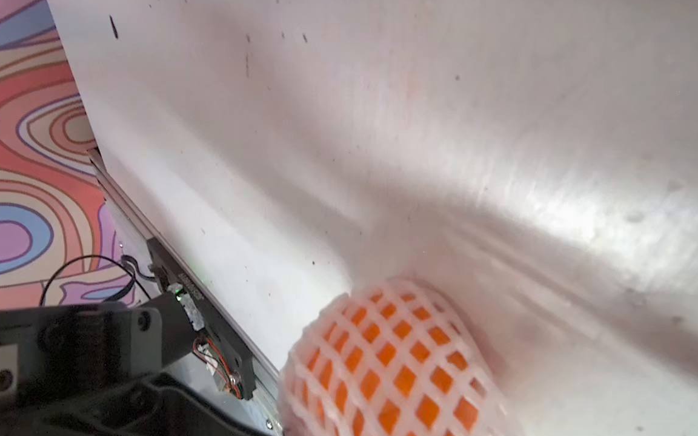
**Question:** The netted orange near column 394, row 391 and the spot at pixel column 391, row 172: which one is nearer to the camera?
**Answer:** the netted orange near column 394, row 391

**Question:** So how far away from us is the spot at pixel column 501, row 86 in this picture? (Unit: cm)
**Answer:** approximately 10.3 centimeters

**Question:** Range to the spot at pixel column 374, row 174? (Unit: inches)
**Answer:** approximately 5.8 inches

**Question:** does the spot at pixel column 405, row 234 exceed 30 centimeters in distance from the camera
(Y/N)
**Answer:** N

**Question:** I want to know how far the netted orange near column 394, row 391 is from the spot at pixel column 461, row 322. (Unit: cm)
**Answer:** approximately 3.5 centimeters

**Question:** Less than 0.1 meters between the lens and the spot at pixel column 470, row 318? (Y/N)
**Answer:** N

